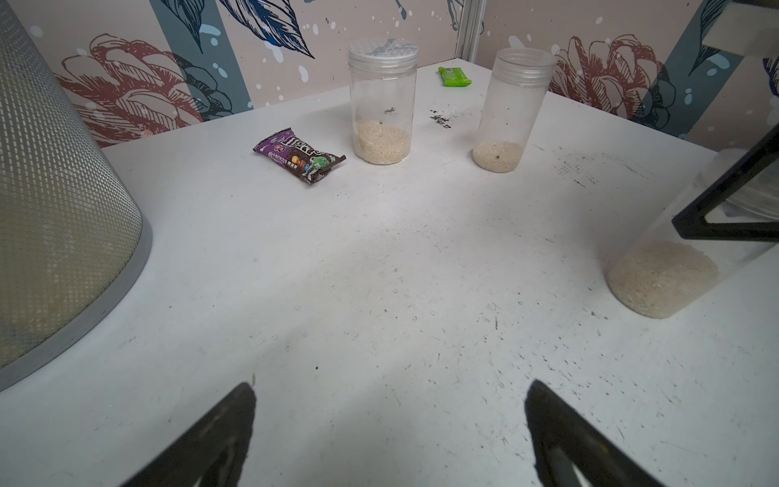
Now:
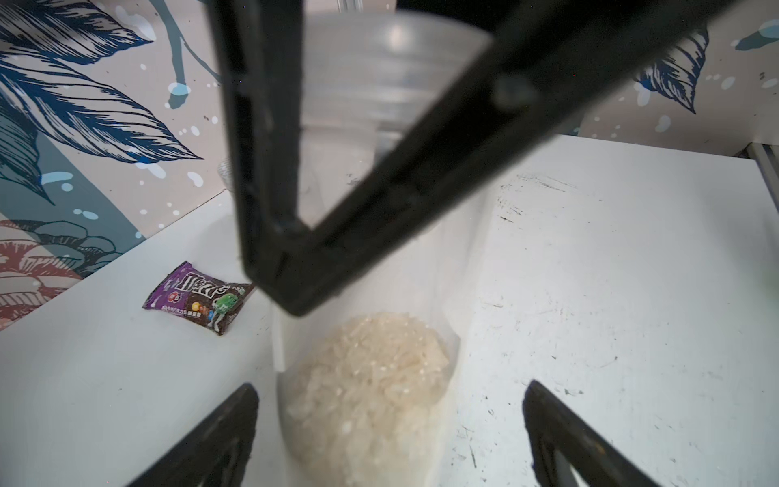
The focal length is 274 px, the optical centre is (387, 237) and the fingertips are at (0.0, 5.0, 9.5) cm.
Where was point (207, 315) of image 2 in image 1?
[304, 166]
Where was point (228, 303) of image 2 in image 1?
[321, 164]
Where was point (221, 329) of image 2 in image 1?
[312, 180]
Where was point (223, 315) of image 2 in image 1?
[316, 170]
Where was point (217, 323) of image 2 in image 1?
[311, 174]
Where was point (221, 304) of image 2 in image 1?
[316, 162]
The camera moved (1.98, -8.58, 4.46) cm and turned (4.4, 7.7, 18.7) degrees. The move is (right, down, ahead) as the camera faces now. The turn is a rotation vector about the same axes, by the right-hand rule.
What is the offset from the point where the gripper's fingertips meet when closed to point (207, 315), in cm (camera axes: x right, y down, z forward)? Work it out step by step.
Match in image 1: (304, 166)
Lens distortion: small, but non-square pixels can throw off triangulation
Estimated depth ≈ 27.8 cm
Right of the camera ≈ -18.3 cm
Down from the camera ≈ 7.4 cm
From the fingertips = (right, down, depth) - fingertips = (-18.3, 7.4, 27.8) - (0.0, 5.0, 9.5) = (-18.3, 2.4, 18.3) cm
Would closing now pinch that exact spot? no
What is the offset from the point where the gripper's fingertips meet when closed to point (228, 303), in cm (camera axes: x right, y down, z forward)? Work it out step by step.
Match in image 1: (321, 164)
Lens distortion: small, but non-square pixels can throw off triangulation
Estimated depth ≈ 28.2 cm
Right of the camera ≈ -16.4 cm
Down from the camera ≈ 6.4 cm
From the fingertips = (right, down, depth) - fingertips = (-16.4, 6.4, 28.2) - (0.0, 5.0, 9.5) = (-16.4, 1.4, 18.7) cm
Would closing now pinch that exact spot? no
